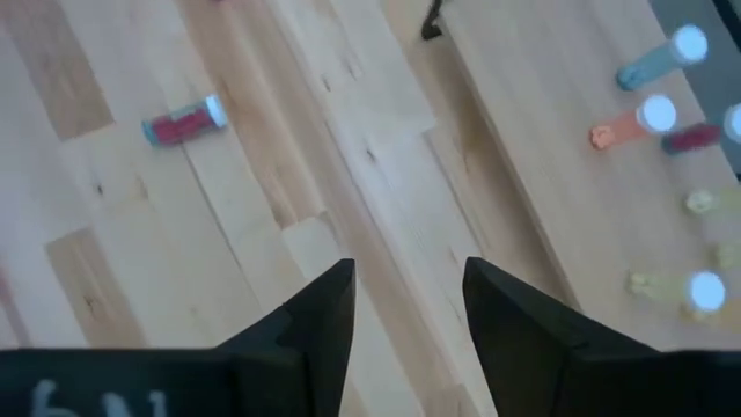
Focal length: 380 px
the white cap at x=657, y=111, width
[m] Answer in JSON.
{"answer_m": 0.028}
